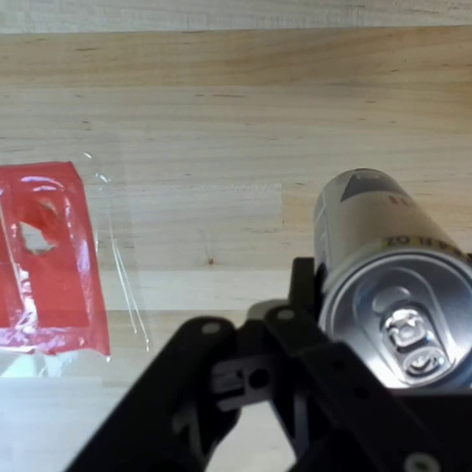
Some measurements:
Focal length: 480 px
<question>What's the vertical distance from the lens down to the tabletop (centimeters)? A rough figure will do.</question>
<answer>33 centimeters.</answer>
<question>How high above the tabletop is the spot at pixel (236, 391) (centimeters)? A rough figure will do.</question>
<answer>24 centimeters.</answer>
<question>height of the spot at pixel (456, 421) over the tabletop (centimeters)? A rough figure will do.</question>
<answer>26 centimeters.</answer>
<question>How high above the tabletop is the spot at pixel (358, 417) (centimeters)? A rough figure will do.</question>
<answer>27 centimeters.</answer>
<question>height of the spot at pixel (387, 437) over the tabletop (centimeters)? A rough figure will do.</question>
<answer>27 centimeters.</answer>
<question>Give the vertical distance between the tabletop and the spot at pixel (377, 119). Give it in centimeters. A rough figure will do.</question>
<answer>0 centimeters.</answer>
